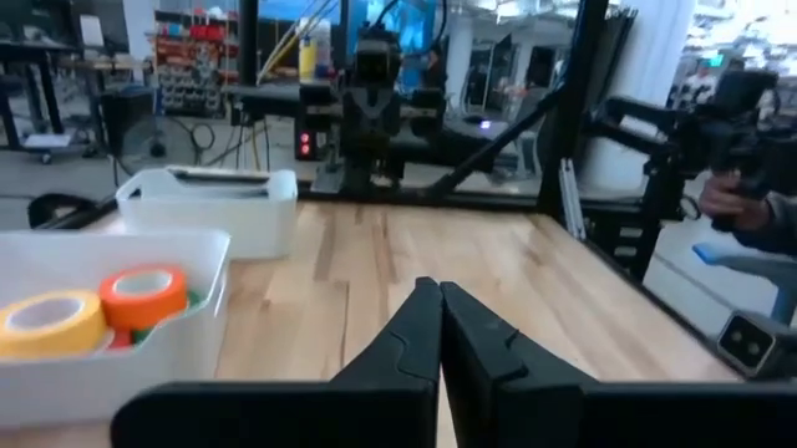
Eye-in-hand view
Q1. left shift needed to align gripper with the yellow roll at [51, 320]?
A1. Yes.

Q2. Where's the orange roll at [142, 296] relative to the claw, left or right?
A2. It's left for the orange roll at [142, 296].

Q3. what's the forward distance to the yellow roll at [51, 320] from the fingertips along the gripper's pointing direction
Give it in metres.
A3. 0.144 m more.

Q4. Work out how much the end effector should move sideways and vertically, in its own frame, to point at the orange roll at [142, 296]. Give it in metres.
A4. You'd move 0.212 m left and 0.101 m down.

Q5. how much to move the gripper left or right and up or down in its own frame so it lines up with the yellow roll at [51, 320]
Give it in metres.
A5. Move the gripper 0.257 m left and 0.102 m down.

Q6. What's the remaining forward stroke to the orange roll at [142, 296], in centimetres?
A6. Close to 17.5 cm.

